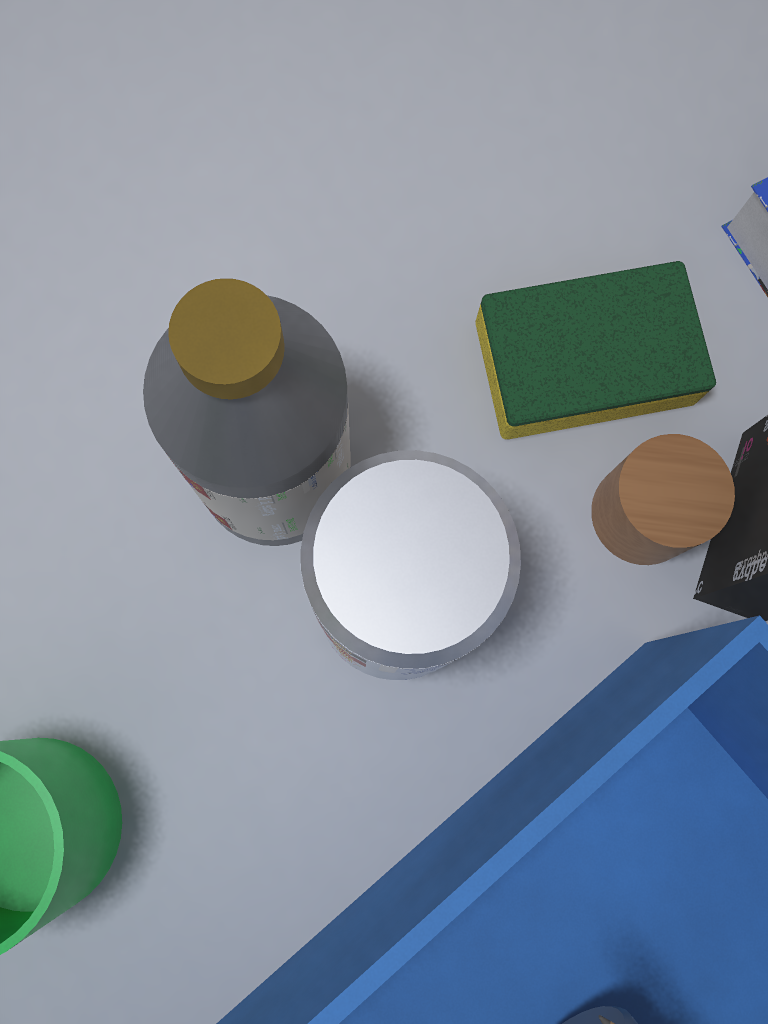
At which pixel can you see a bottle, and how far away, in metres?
(250, 407), 0.283 metres

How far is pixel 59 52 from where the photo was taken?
0.458m

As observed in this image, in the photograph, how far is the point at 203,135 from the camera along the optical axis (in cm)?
45.2

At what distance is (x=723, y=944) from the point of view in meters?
0.386

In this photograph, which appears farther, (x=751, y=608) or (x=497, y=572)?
(x=751, y=608)

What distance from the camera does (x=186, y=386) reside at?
285 millimetres

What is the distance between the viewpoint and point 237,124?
45.3 centimetres

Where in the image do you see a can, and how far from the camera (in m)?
(409,563), 0.292 m

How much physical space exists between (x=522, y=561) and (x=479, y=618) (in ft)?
0.430

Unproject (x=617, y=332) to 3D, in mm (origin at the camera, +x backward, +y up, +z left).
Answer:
(-409, 74, -96)

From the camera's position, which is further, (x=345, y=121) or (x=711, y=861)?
(x=345, y=121)

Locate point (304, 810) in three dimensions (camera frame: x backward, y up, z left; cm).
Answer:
(-39.5, -11.9, 3.2)

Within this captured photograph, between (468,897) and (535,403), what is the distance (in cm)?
20.0

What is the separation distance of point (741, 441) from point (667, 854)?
17.4cm

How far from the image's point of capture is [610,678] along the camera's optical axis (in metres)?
0.397

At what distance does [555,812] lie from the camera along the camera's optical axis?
28.1cm

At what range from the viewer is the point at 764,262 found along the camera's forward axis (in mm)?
434

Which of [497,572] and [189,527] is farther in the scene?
[189,527]

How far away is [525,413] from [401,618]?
0.468ft
